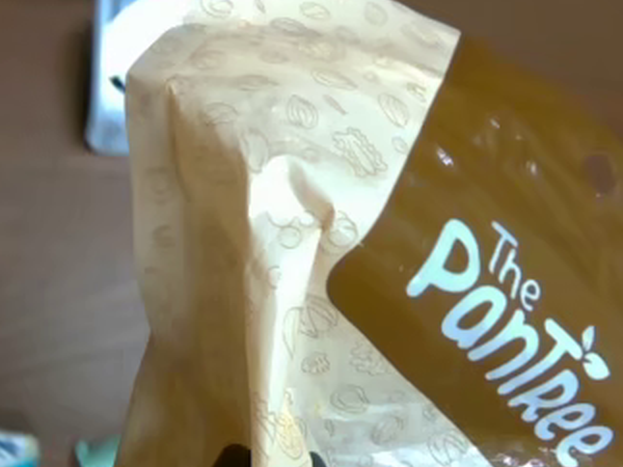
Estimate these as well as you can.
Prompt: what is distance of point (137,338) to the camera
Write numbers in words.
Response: Forty-eight centimetres

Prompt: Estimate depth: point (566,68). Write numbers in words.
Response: Eighty-one centimetres

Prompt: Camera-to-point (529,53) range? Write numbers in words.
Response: Seventy-six centimetres

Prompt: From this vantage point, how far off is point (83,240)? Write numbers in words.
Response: Forty-eight centimetres

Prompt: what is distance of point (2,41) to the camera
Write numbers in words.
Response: Fifty centimetres

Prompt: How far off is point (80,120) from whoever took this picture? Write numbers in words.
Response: Fifty-one centimetres

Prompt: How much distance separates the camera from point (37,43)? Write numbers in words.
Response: Fifty-one centimetres

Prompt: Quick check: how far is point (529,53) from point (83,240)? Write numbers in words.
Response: Fifty-six centimetres

